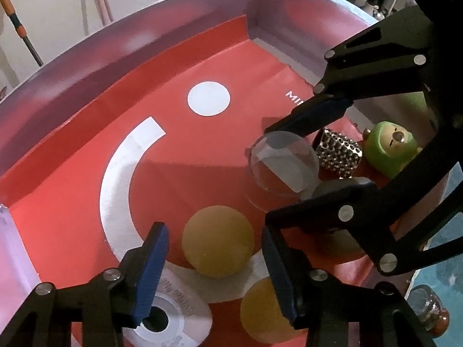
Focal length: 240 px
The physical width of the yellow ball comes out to 1.5 inches.
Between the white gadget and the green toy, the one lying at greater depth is the green toy.
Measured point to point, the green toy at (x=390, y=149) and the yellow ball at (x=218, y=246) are 5.0 inches apart.
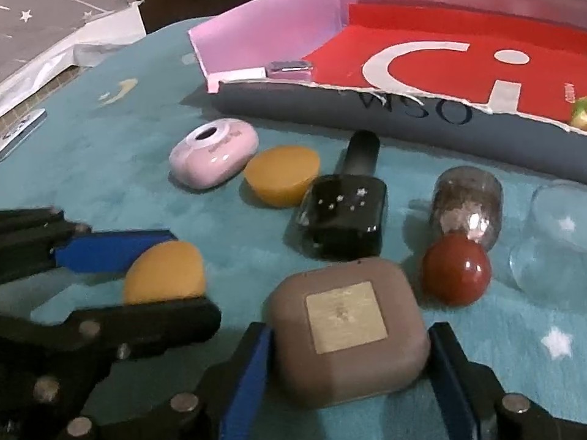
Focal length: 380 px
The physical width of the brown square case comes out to 1.8 inches.
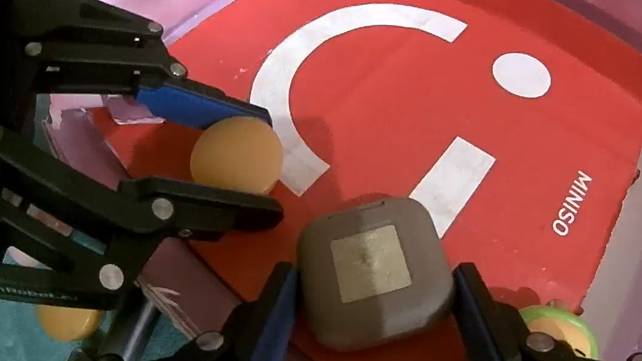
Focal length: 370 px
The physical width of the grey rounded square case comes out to 1.8 inches.
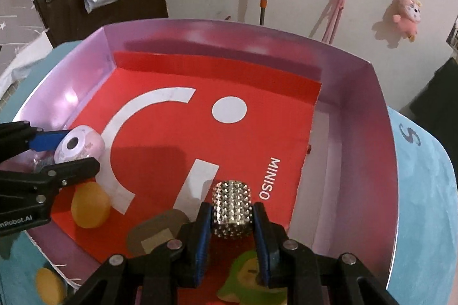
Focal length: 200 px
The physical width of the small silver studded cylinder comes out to 0.9 inches.
